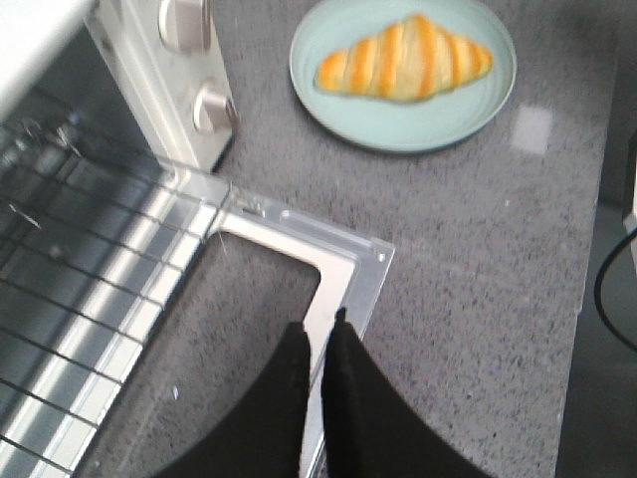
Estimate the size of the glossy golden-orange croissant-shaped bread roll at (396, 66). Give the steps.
Physical size ≈ 12.5 cm
Edge pixels: (334, 92), (466, 38)
Apparent size = sqrt((466 - 334)^2 + (92 - 38)^2) = 143 px
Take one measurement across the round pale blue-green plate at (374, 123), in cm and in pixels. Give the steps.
Physical size ≈ 19.5 cm
Edge pixels: (292, 76), (515, 76)
Apparent size = 515 - 292 = 223 px
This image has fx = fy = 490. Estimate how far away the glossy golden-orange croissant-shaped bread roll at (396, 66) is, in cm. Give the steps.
Distance = focal length * physical size / apparent size = 490 * 12.5 / 143 = 42.8 cm
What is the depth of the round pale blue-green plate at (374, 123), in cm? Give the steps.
Distance = focal length * physical size / apparent size = 490 * 19.5 / 223 = 42.8 cm
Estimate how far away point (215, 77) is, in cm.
34.6
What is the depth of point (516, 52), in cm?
47.8
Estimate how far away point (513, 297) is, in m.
0.358
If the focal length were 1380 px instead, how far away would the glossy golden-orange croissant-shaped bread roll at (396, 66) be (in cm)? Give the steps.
Distance = focal length * physical size / apparent size = 1380 * 12.5 / 143 = 120.6 cm
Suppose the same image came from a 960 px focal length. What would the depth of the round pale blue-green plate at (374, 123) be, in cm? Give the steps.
Distance = focal length * physical size / apparent size = 960 * 19.5 / 223 = 83.9 cm
